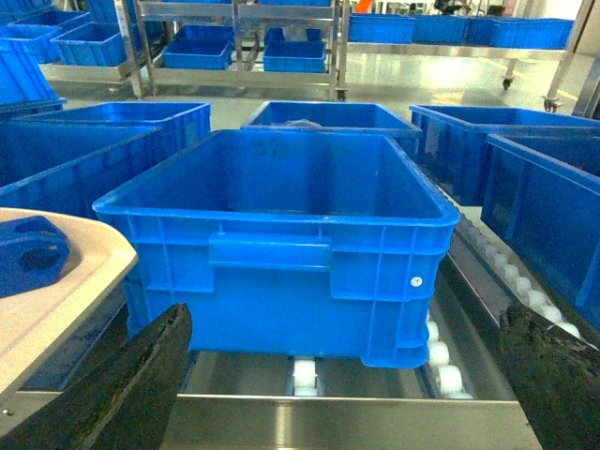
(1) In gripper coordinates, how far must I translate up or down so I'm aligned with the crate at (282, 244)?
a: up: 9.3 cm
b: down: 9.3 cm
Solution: b
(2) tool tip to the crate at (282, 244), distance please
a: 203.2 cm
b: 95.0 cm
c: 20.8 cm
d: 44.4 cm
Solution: c
